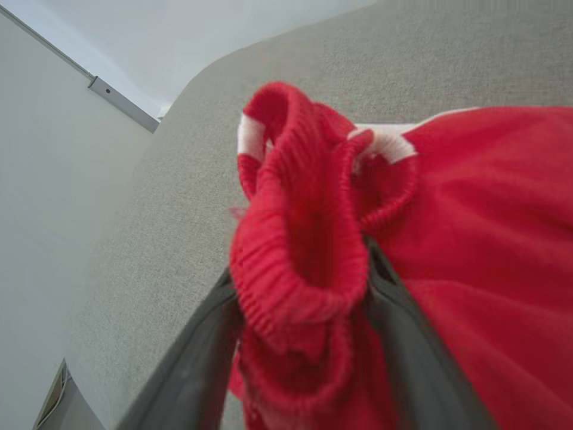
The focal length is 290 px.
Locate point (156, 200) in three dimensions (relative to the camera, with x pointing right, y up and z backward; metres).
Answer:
(-0.116, 0.012, -0.280)

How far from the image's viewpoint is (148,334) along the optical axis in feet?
0.69

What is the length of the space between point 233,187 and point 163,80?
63.8cm

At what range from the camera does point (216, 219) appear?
0.21 metres

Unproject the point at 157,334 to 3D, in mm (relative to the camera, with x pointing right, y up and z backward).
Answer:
(-88, -81, -203)

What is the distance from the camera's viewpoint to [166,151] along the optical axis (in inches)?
12.63

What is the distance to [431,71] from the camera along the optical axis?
164mm

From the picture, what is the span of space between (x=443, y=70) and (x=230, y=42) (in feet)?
1.63

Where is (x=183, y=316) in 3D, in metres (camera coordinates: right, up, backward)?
(-0.066, -0.066, -0.192)

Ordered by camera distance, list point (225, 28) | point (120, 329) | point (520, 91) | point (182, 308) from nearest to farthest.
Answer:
1. point (520, 91)
2. point (182, 308)
3. point (120, 329)
4. point (225, 28)

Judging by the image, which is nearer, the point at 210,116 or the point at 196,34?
the point at 210,116

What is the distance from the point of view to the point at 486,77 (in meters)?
0.14

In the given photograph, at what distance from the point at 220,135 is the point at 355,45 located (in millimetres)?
131

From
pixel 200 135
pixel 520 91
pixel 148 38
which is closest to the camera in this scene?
pixel 520 91

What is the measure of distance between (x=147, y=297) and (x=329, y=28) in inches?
10.73

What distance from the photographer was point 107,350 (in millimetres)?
237

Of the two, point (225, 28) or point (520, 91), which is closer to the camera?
point (520, 91)

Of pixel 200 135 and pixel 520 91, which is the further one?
pixel 200 135

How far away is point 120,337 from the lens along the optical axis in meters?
0.23

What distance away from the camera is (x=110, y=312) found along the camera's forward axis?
9.95 inches

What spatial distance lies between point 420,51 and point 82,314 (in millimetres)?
352

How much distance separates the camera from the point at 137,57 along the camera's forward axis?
0.69 metres

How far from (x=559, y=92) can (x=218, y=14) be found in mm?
545
